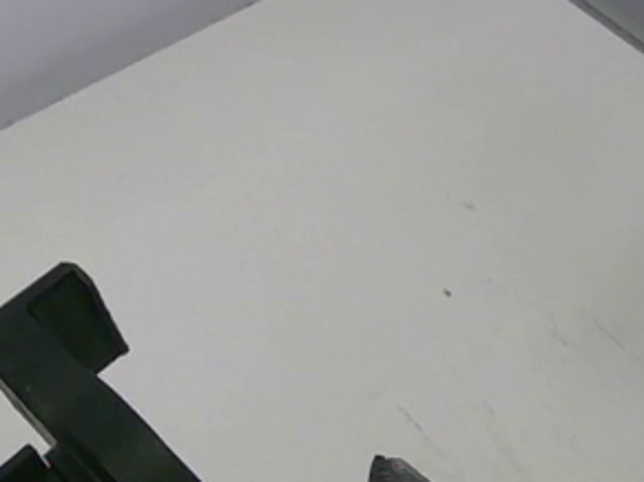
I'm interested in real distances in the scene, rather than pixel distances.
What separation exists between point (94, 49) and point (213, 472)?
26.1 cm

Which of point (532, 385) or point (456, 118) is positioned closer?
point (532, 385)

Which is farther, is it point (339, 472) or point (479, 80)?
point (479, 80)

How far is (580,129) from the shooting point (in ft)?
1.836

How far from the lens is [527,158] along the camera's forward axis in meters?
0.538

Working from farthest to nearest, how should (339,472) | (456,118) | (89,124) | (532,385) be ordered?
1. (456,118)
2. (89,124)
3. (532,385)
4. (339,472)

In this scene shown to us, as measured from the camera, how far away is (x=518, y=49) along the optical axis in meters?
0.594

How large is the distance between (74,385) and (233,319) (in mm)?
314

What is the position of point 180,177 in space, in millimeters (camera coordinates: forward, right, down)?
(490, -73, -31)

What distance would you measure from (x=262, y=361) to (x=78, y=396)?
0.305 metres

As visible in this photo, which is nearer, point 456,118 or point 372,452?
point 372,452

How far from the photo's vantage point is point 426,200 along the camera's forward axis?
508 mm

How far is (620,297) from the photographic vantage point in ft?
1.602

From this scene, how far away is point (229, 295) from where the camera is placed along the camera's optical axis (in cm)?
45.0

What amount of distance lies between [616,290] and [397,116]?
148 millimetres

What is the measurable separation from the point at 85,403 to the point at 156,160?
37.7cm

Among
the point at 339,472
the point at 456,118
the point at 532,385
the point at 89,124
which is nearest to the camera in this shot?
the point at 339,472

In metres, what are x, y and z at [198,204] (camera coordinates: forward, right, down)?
(0.481, -0.063, -0.018)

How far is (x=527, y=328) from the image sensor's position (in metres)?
0.467

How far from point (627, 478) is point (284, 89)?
26.8cm

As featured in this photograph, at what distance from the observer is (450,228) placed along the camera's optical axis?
0.499m

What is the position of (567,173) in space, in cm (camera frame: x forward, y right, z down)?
(53.6, 12.7, -3.4)

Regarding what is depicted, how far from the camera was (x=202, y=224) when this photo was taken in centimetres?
47.5
